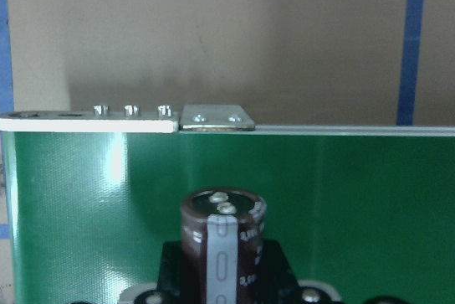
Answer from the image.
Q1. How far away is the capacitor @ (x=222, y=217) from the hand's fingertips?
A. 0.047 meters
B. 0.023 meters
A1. A

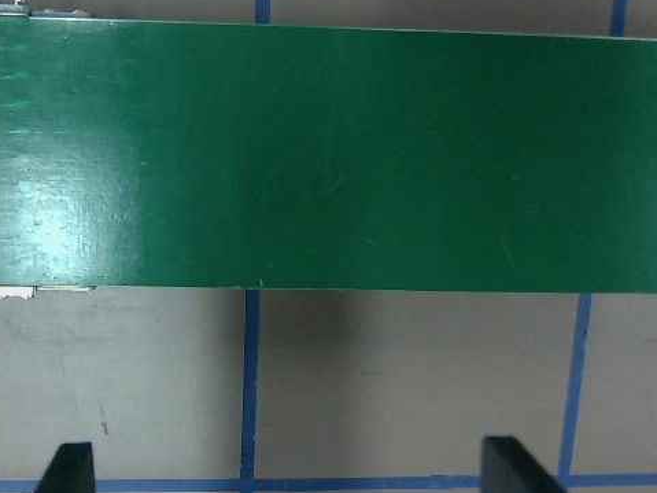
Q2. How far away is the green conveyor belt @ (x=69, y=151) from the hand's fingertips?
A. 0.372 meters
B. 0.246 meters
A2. B

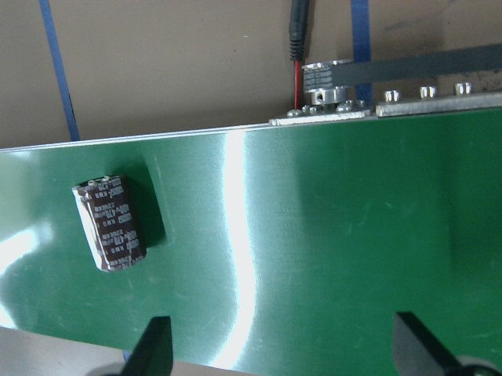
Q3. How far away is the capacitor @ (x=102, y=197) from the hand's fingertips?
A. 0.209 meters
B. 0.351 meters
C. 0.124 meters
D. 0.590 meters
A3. C

